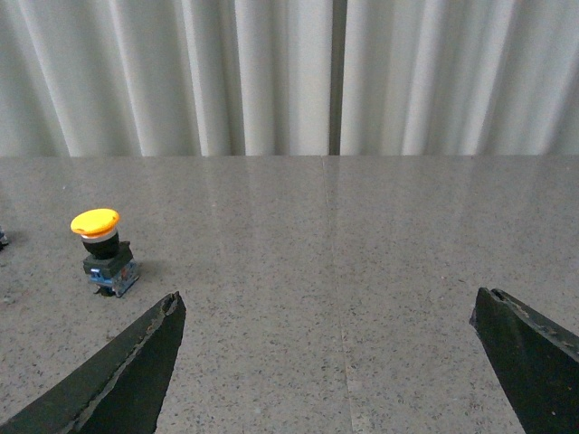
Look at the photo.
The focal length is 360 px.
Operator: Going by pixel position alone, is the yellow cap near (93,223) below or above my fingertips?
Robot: The yellow cap near (93,223) appears above the fingertips in the photo.
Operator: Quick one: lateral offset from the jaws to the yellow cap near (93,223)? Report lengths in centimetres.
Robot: Just about 18 cm to the left.
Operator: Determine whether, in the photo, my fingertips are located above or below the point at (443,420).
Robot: In the photo, the fingertips are above the point at (443,420).
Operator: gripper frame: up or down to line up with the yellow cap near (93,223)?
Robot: Move down.
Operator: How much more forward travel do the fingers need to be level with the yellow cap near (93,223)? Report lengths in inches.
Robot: About 7 in along the axis.
